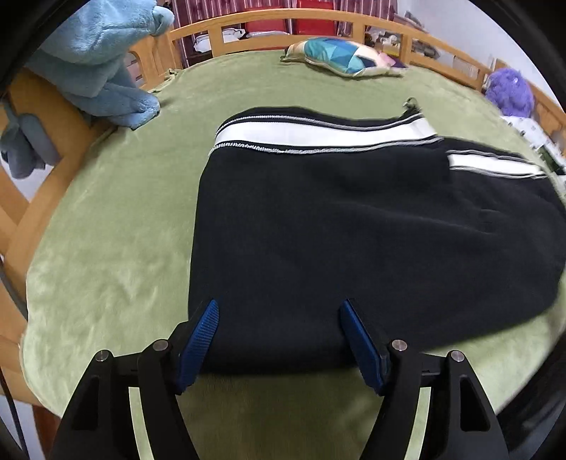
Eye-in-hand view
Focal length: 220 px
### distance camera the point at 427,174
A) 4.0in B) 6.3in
B

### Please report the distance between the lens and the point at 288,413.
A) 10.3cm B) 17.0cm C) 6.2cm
A

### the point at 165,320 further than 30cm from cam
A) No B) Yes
A

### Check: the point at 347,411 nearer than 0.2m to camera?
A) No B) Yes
B

